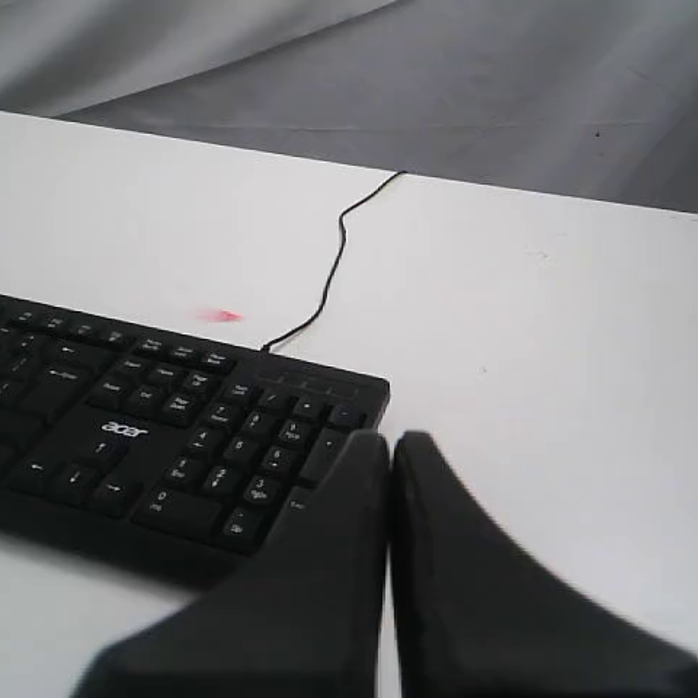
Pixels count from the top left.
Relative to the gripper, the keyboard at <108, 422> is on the left.
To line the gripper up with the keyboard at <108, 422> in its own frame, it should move 13.1 centimetres left and 9.4 centimetres down.
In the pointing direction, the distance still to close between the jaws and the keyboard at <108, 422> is 20.8 centimetres.
